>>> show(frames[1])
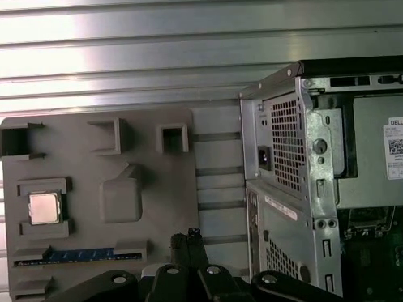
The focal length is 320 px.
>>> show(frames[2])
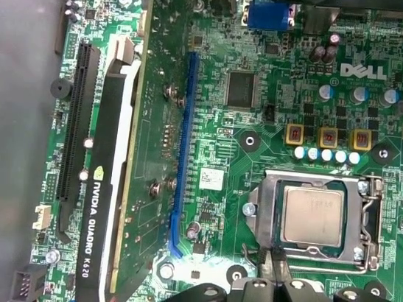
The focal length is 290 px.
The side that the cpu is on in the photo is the right.
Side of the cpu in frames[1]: left.
